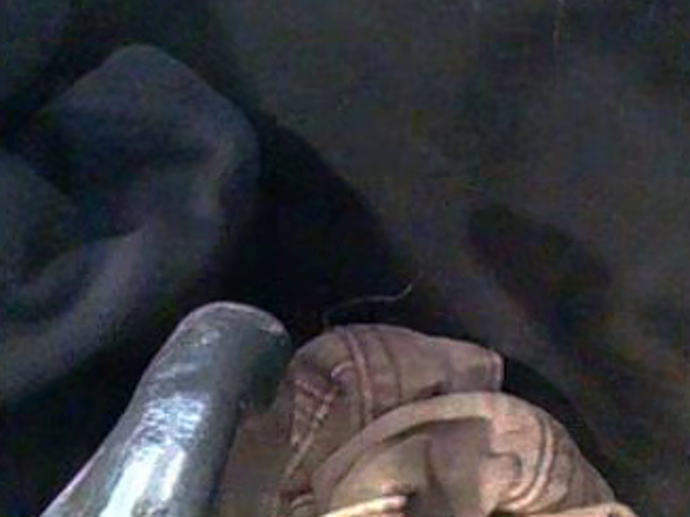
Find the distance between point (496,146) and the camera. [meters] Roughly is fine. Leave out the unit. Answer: 0.18
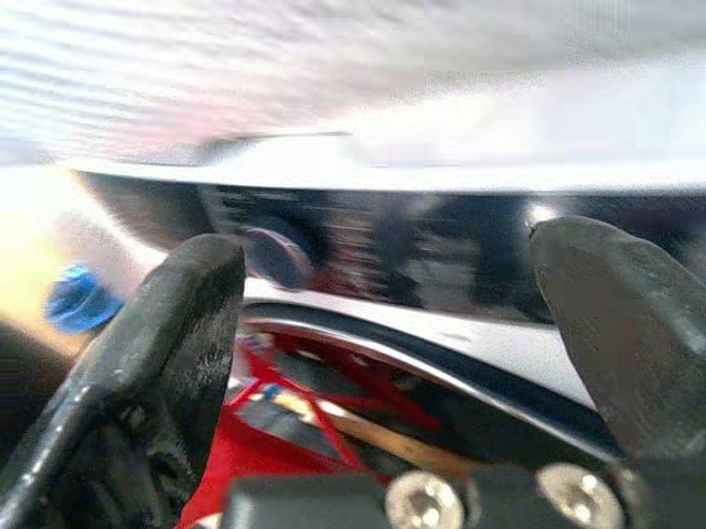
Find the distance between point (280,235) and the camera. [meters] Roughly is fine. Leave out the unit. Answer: 0.25
